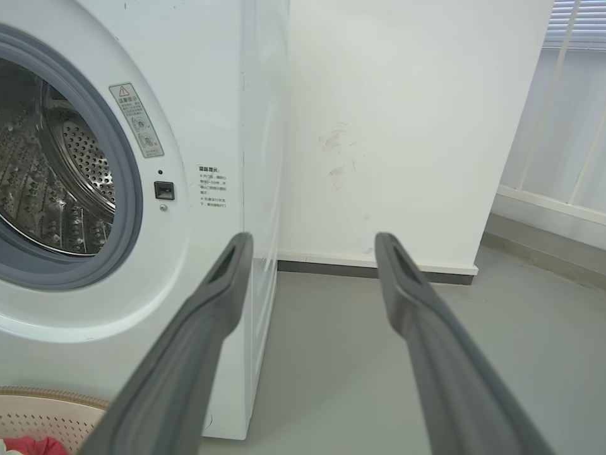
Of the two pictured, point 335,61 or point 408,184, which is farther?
point 408,184

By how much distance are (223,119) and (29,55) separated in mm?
222

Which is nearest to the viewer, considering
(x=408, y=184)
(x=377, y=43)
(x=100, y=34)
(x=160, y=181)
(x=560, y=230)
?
(x=100, y=34)

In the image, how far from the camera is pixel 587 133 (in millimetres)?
1245

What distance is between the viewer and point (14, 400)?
18.93 inches

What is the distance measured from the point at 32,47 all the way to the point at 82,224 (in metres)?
0.51

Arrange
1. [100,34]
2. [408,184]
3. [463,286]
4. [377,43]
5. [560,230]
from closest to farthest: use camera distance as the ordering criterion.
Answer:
[100,34] → [377,43] → [408,184] → [463,286] → [560,230]

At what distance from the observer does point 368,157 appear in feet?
3.15

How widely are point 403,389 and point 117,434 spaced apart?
780mm

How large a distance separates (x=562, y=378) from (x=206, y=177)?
977mm

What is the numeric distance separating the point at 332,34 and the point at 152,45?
26.71 inches

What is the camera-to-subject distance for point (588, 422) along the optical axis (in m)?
0.65

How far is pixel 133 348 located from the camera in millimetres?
470

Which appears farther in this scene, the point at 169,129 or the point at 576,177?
the point at 576,177

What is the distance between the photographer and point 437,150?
37.15 inches

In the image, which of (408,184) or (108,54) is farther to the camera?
(408,184)

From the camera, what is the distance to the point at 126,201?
0.39m

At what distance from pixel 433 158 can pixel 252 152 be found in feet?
2.43

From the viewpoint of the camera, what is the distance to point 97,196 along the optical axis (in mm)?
812

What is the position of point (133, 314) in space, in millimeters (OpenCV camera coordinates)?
(-250, 128, 462)

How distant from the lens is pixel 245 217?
1.242ft

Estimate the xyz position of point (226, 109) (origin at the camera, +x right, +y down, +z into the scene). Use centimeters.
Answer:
(-7.9, -12.2, 32.2)

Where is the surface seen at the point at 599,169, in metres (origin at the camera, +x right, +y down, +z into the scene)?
(1.251, -0.246, 1.245)
